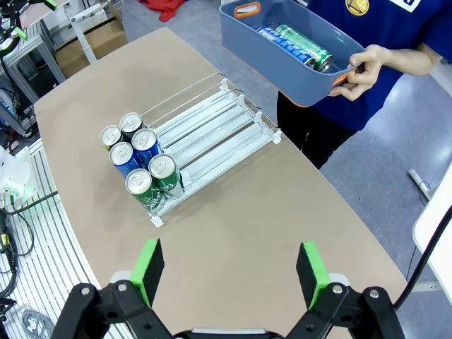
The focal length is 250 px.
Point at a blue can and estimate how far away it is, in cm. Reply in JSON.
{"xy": [124, 158], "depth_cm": 47.2}
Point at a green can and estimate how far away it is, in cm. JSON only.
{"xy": [323, 59], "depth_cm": 42.9}
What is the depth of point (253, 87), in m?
1.84
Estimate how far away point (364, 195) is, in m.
1.52
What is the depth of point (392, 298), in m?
0.48
